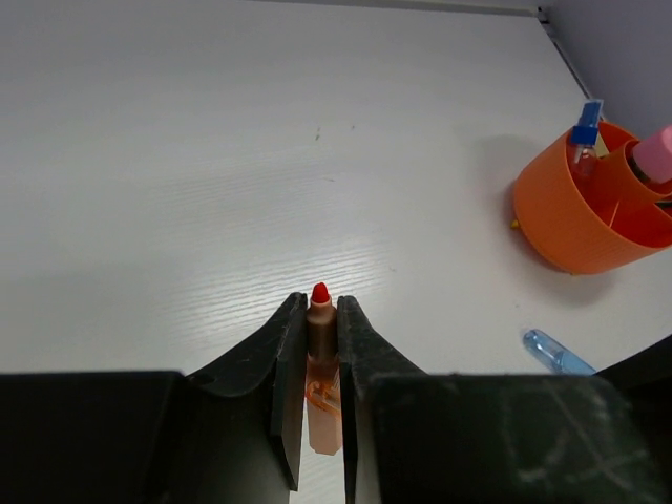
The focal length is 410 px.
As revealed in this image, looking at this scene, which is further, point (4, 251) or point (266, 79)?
point (266, 79)

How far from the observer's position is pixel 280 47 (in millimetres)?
441

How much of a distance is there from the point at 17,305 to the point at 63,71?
0.206 metres

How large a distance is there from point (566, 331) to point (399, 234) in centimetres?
20.3

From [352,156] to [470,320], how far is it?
0.650 ft

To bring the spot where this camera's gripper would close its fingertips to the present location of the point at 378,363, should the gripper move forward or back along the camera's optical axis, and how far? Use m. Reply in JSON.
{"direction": "back", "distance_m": 0.066}

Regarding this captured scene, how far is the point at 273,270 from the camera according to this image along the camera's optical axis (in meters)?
0.343

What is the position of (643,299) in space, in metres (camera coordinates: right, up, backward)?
(0.357, -0.049, -0.476)

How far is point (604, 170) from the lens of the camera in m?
0.380

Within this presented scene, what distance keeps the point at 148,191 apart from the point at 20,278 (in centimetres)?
10.8

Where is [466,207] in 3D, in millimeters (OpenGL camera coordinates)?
(137, 54, -440)

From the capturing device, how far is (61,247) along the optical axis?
0.296m

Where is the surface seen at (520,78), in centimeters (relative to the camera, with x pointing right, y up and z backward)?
(25.2, 24.9, -56.5)

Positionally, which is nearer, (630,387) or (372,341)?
(372,341)

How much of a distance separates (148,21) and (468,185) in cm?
36.7

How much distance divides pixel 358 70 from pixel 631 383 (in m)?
0.425

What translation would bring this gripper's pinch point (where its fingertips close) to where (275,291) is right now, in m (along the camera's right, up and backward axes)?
(-0.046, -0.011, -0.187)

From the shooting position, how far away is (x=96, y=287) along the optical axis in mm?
294

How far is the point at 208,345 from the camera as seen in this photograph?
304 millimetres

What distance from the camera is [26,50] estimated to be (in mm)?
345

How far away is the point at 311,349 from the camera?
129 mm

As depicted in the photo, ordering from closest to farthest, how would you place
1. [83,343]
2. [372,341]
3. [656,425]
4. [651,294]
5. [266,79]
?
[372,341], [656,425], [83,343], [266,79], [651,294]

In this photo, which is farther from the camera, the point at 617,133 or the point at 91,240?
the point at 617,133

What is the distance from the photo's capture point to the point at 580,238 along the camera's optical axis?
38.4cm

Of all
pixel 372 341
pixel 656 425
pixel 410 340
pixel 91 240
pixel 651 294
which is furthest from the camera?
pixel 651 294

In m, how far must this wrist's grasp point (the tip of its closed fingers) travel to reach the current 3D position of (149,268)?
0.213

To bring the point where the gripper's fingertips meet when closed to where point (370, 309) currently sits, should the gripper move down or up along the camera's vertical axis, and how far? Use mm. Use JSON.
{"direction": "down", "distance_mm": 28}
